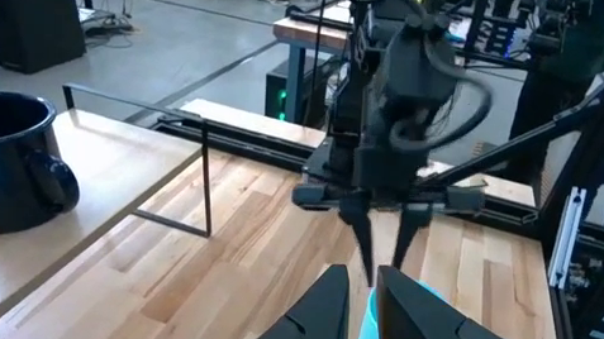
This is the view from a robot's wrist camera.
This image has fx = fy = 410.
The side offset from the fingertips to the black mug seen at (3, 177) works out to 270 mm to the left.
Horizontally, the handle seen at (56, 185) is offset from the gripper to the left.
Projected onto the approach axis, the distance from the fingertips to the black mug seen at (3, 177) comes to 214 mm.
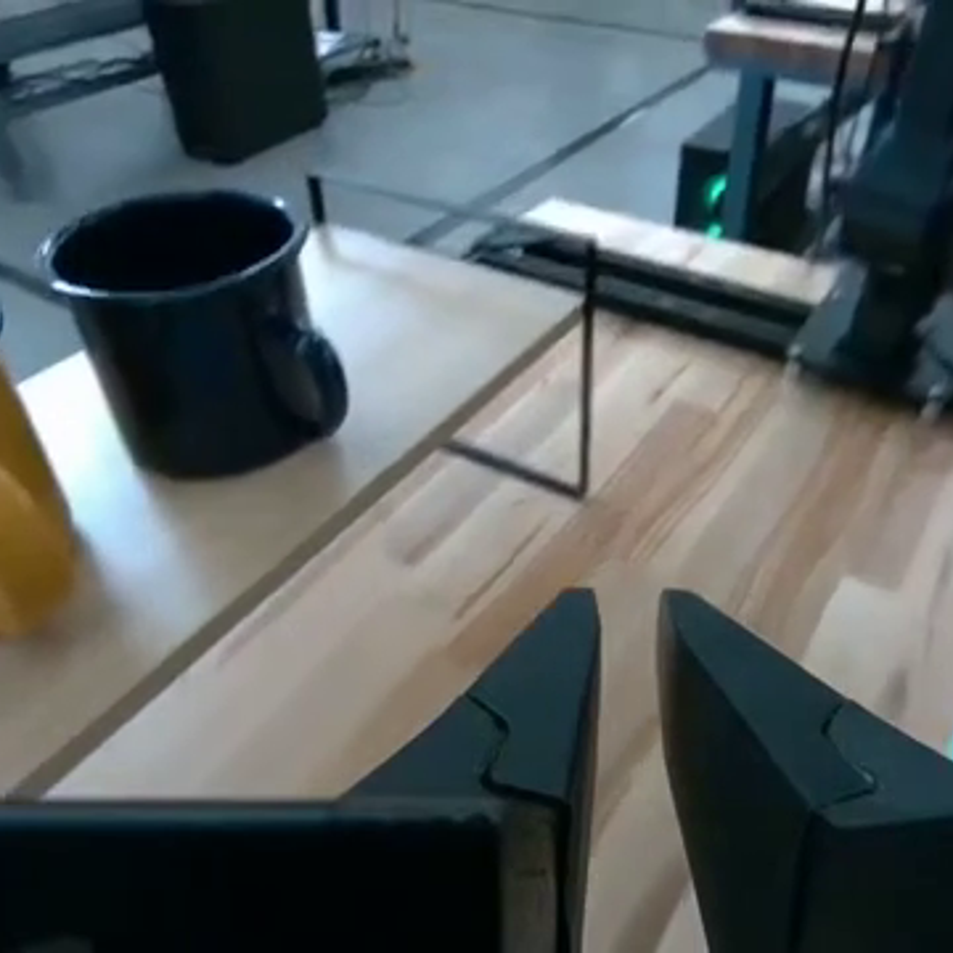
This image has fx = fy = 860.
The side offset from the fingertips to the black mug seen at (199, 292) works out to 142 mm to the left.
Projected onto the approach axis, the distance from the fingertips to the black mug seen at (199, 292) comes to 217 mm.
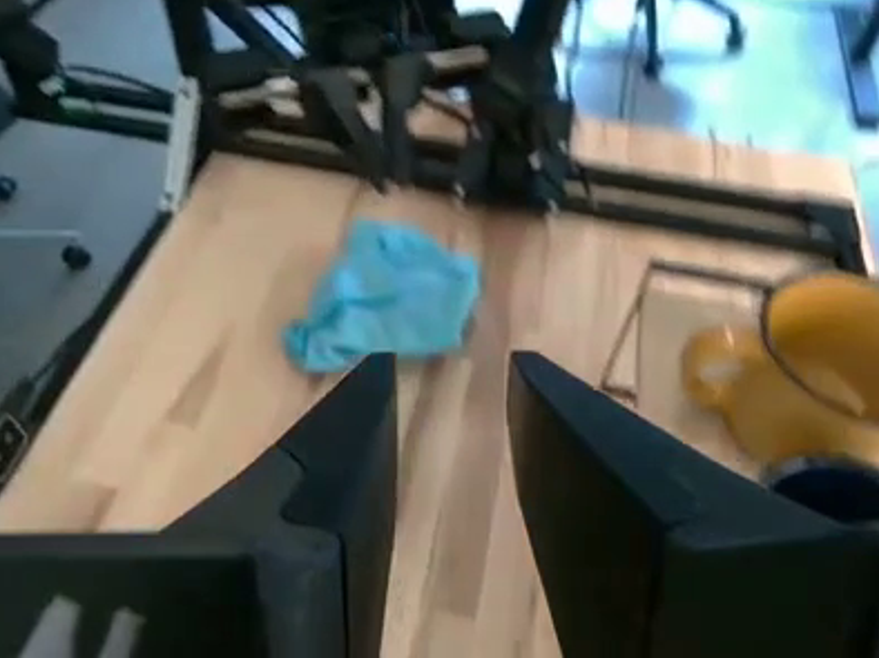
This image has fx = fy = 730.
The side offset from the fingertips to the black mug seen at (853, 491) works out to 230 mm to the right.
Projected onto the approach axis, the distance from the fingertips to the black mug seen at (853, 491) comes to 213 mm.
